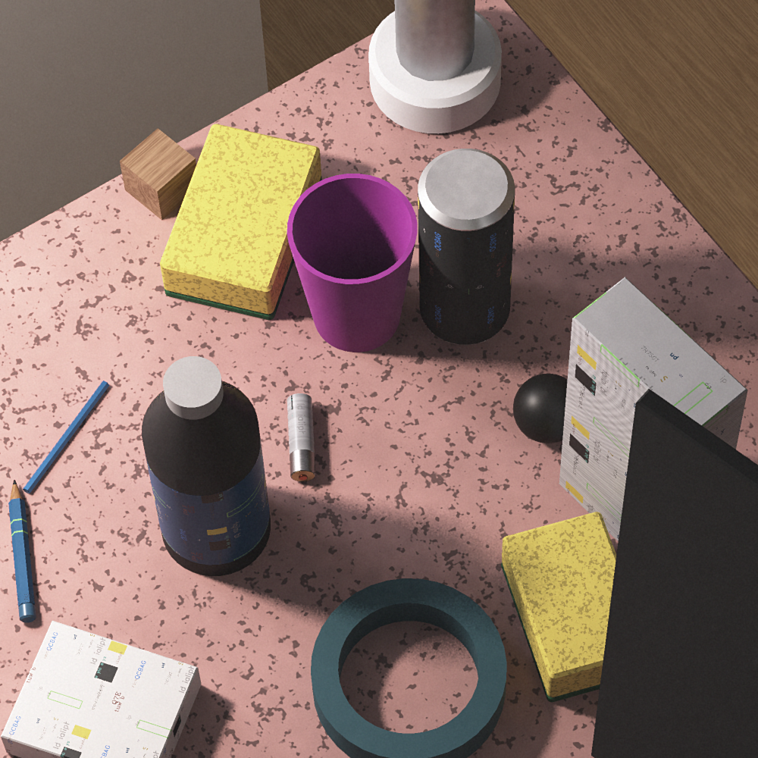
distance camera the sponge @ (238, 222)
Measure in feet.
5.3
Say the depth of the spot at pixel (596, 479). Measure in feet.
5.0
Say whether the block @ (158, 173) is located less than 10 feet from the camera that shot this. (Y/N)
Y
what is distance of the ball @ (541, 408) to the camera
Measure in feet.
5.1
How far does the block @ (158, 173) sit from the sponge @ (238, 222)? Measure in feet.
0.2
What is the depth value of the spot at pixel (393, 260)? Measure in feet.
5.2
